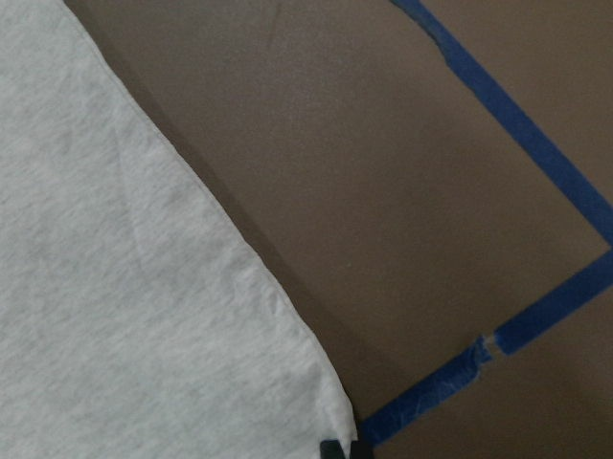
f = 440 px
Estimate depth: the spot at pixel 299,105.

0.195 m

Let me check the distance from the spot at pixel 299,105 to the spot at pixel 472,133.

0.074 m

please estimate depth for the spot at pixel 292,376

0.171 m

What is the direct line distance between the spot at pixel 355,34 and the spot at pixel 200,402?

0.169 m

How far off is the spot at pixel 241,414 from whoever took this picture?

0.173 m

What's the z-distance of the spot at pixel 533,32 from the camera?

0.180 m

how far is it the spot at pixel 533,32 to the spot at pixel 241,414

0.193 m

